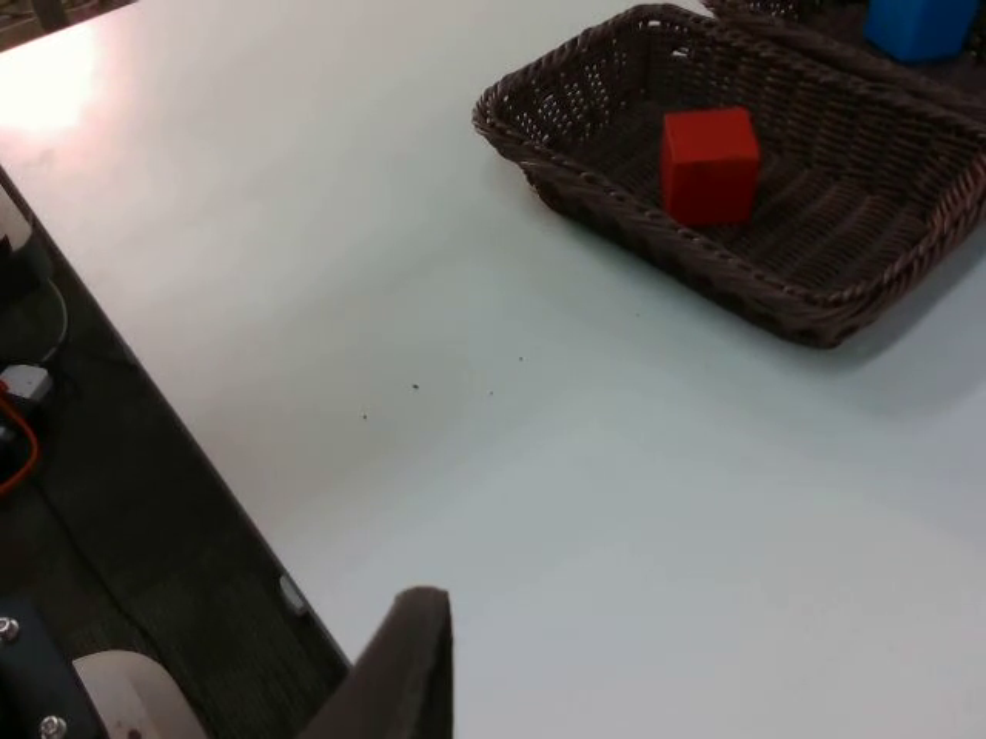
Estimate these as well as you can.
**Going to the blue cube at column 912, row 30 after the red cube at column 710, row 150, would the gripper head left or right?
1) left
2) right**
2

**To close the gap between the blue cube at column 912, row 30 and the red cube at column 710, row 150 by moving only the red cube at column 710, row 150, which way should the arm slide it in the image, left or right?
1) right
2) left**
1

